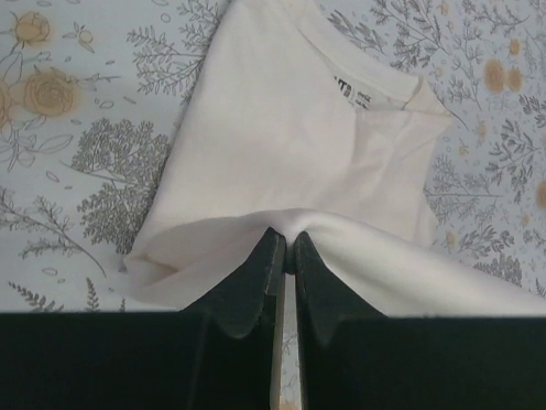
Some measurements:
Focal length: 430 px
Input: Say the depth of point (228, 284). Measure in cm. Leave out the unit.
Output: 9.5
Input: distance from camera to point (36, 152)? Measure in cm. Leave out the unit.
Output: 26.7
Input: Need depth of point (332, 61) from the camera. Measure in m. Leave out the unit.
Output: 0.369
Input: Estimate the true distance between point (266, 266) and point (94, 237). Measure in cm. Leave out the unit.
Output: 21.3
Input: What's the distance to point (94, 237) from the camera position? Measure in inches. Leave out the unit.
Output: 11.3
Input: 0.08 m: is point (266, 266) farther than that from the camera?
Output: Yes
